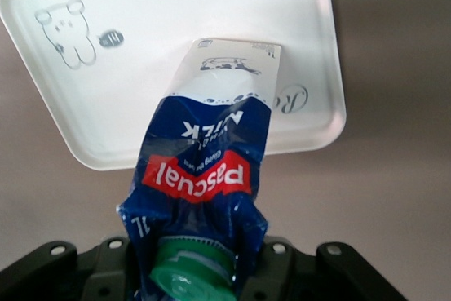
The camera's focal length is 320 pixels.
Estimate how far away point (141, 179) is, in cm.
11.7
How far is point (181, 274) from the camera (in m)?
0.108
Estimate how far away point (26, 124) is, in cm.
39.0
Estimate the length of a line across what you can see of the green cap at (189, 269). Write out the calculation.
Physical span ~ 3.0 cm
Endpoints: (152, 269), (233, 269)
Span in the image = 233 - 152 = 81 px
